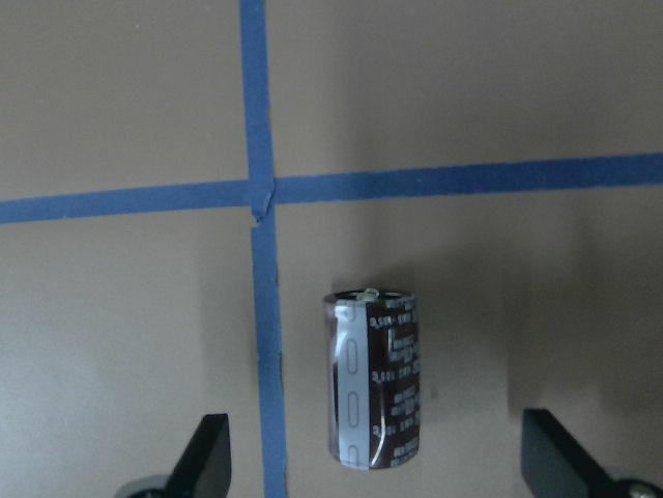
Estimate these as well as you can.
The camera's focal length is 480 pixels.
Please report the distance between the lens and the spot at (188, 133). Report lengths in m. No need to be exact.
0.18 meters
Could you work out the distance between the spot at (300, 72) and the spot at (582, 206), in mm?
106 millimeters
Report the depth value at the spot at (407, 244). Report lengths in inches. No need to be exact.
7 inches
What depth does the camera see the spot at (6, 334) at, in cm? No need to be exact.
21 centimeters
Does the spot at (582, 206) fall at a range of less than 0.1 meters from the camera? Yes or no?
No
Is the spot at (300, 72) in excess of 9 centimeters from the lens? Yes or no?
Yes
